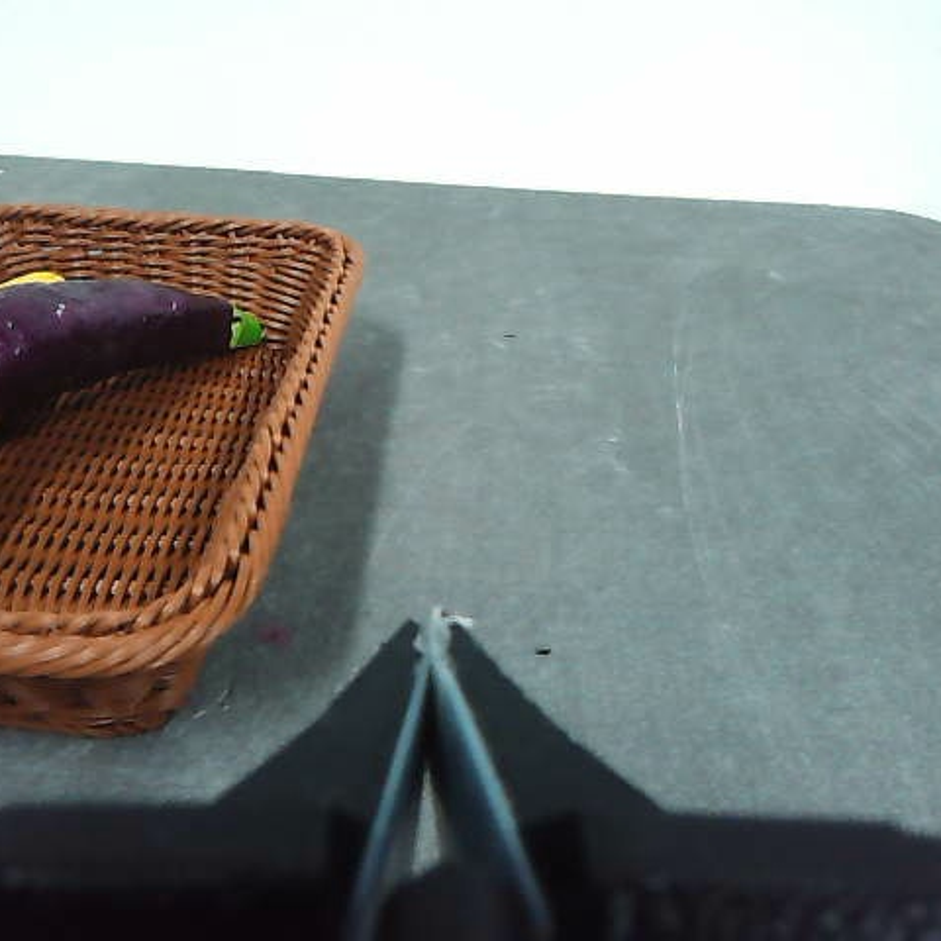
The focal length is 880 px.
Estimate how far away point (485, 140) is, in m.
0.669
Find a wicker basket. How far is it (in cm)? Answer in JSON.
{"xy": [108, 544], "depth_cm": 28.9}
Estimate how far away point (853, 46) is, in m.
0.631
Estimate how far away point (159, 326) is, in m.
0.343
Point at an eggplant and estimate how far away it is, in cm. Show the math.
Location: (8, 347)
Endpoints: (70, 280), (97, 378)
Size in the image = √((97 - 70)² + (378 - 280)²) = 102 px
Physical size ≈ 3.5 cm
Distance = focal length × physical size / size in the image = 880 × 3.5 / 102 = 30.2 cm
